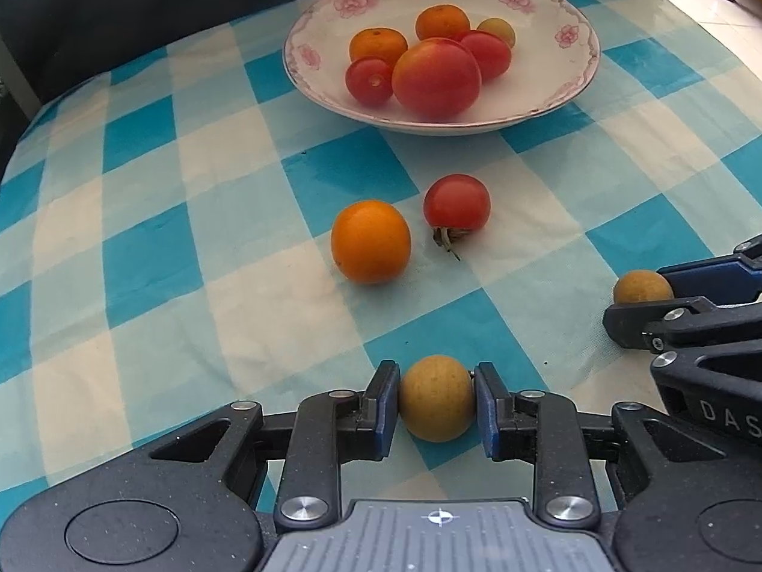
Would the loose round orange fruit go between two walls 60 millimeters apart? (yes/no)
yes
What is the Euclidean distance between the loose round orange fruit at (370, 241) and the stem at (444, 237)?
around 35 millimeters
